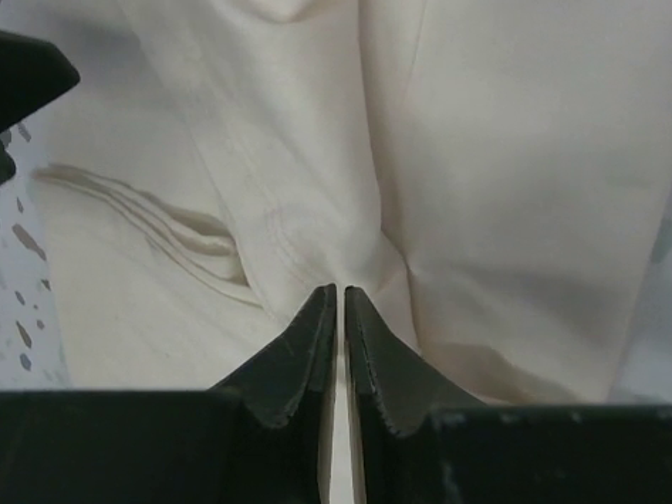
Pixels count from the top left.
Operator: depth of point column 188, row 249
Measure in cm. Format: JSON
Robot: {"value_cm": 20.5}
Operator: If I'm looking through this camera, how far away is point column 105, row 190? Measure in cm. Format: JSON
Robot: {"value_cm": 22.8}
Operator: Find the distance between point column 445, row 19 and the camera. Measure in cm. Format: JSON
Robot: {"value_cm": 13.7}
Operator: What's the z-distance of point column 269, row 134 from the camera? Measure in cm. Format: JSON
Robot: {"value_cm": 15.3}
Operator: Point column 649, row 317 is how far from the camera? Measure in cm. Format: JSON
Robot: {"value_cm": 14.2}
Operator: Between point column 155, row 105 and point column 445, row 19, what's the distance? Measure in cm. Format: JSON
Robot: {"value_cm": 10.9}
